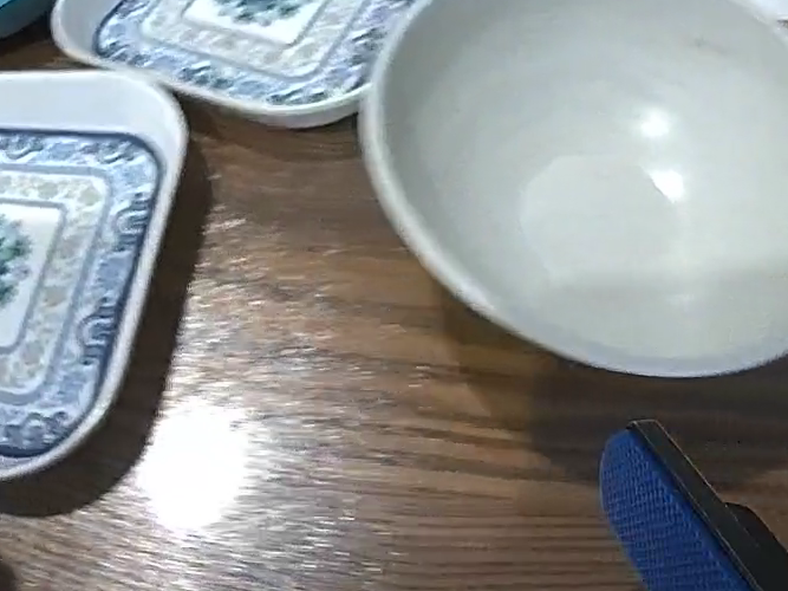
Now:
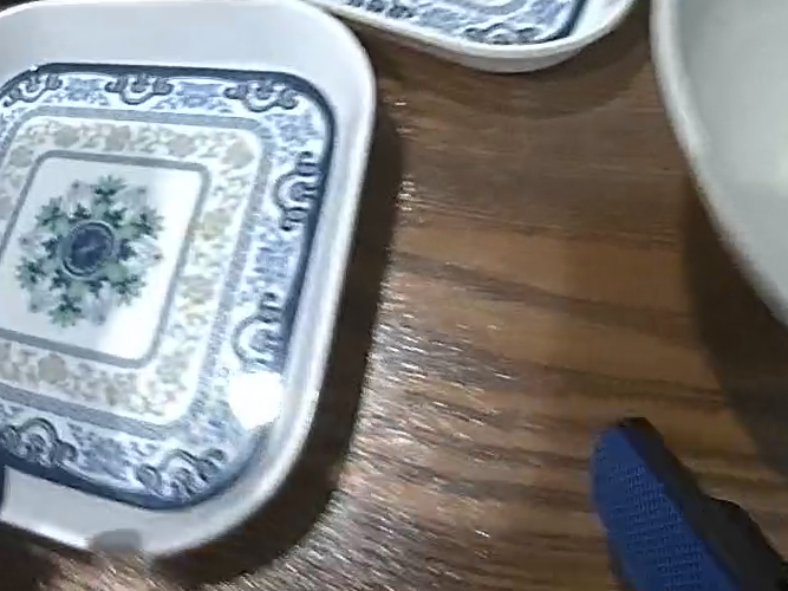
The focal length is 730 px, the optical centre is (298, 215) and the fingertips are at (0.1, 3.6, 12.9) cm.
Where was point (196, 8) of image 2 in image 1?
[62, 84]
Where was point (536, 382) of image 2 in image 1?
[308, 361]
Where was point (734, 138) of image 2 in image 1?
[463, 170]
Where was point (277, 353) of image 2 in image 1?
[109, 339]
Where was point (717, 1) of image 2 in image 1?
[454, 61]
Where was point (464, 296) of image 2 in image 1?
[255, 297]
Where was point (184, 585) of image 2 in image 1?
[31, 515]
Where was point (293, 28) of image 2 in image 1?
[133, 99]
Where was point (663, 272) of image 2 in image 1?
[414, 277]
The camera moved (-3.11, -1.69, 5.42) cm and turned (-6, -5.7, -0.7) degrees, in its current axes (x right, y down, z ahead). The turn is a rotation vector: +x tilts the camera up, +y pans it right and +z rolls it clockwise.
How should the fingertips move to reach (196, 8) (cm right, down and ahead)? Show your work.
Same point in image 1: (62, 84)
Lens distortion: too large to triangulate
Estimated depth ≈ 20.7 cm
Right of the camera ≈ -3.0 cm
Down from the camera ≈ -6.1 cm
From the fingertips = (right, down, depth) - fingertips = (-3.0, -6.1, 20.7) - (0.1, 3.6, 12.9) = (-3.1, -9.7, 7.8) cm
Would closing now pinch that exact spot? no
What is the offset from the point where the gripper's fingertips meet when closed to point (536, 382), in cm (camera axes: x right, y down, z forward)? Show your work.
Same point in image 1: (308, 361)
Lens distortion: too large to triangulate
Estimated depth ≈ 15.3 cm
Right of the camera ≈ 5.3 cm
Down from the camera ≈ 3.7 cm
From the fingertips = (right, down, depth) - fingertips = (5.3, 3.7, 15.3) - (0.1, 3.6, 12.9) = (5.2, 0.1, 2.4) cm
Would closing now pinch that exact spot? no
